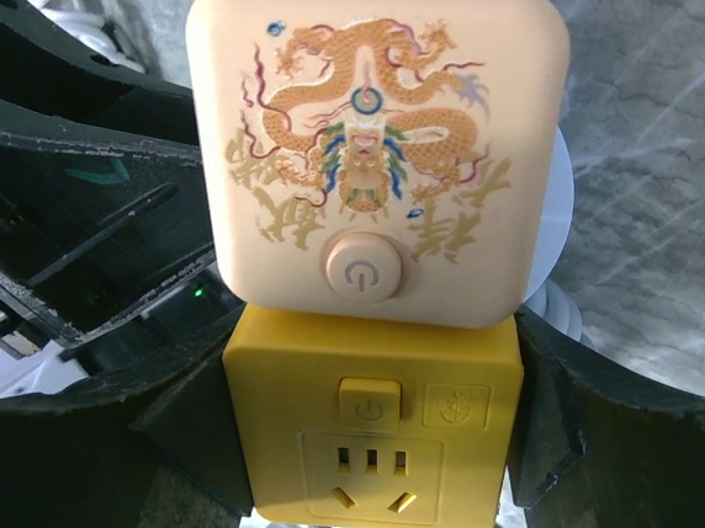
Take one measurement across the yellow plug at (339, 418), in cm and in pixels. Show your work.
Physical span ~ 5.5 cm
Edges: (235, 414), (510, 427)
Span in pixels = sqrt((510 - 235)**2 + (427 - 414)**2) = 275 px
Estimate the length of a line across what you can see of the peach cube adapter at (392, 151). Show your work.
Physical span ~ 5.5 cm
Edges: (201, 141), (550, 160)
Span in pixels = sqrt((550 - 201)**2 + (160 - 141)**2) = 350 px
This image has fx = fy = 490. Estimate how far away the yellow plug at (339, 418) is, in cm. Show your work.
Distance from the camera = focal length * physical span / span in pixels = 490 * 5.5 / 275 = 9.8 cm
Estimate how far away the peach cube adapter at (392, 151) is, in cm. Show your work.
Distance from the camera = focal length * physical span / span in pixels = 490 * 5.5 / 350 = 7.7 cm
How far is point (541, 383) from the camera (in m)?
0.085
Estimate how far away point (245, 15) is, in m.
0.068
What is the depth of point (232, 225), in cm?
8.2
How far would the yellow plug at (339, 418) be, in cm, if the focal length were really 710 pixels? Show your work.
Distance from the camera = focal length * physical span / span in pixels = 710 * 5.5 / 275 = 14.2 cm
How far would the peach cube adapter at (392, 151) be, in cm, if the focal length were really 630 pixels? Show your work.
Distance from the camera = focal length * physical span / span in pixels = 630 * 5.5 / 350 = 9.9 cm
